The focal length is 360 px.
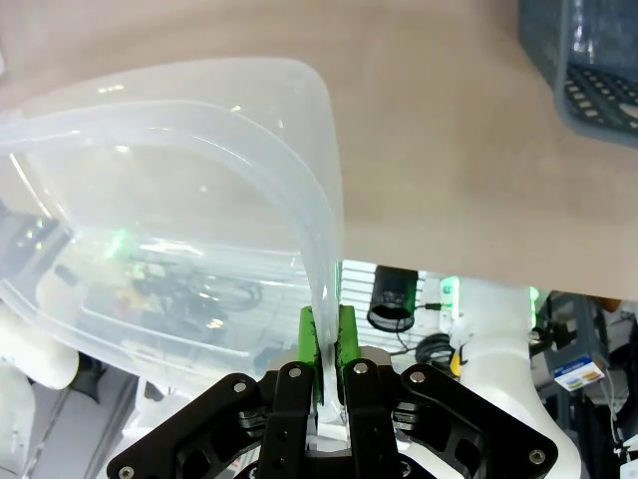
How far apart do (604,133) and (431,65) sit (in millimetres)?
154

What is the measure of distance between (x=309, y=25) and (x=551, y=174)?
0.256 meters

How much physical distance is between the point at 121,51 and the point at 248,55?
150mm

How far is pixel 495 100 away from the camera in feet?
0.859

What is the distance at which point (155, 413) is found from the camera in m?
0.882

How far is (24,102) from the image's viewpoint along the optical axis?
36.9 cm

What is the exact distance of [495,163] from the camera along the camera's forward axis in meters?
0.301

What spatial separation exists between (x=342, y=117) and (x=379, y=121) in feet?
0.108

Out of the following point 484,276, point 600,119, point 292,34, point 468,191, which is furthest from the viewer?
point 484,276

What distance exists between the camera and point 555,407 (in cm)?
185.5

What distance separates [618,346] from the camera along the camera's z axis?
5.377 ft

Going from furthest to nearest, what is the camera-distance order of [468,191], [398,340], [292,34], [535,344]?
[398,340]
[535,344]
[468,191]
[292,34]

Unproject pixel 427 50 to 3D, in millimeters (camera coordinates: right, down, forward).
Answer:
(85, -155, 250)

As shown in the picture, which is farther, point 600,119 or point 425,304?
point 425,304

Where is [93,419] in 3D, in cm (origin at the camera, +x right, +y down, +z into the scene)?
(-199.2, 152.1, 249.1)

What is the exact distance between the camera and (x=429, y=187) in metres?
0.339

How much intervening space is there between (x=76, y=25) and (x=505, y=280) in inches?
22.95

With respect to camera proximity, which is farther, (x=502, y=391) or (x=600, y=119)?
(x=502, y=391)

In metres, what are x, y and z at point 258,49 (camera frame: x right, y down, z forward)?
(-0.053, -0.171, 0.280)

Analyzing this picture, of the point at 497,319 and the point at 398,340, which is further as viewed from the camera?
the point at 398,340

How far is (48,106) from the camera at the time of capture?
36.7cm

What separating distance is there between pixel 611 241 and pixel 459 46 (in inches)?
11.03

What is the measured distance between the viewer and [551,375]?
127.0 centimetres
